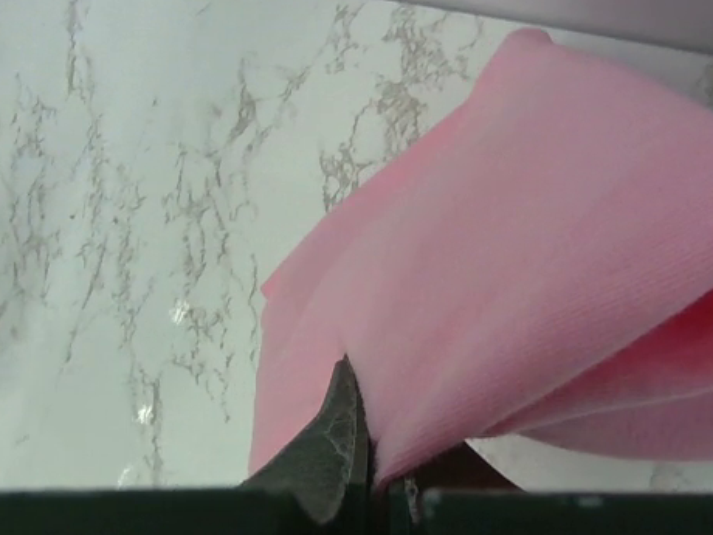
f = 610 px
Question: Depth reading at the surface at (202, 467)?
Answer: 35.3cm

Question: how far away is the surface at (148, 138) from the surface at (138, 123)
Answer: 1.5cm

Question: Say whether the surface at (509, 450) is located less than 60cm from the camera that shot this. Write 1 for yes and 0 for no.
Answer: 1

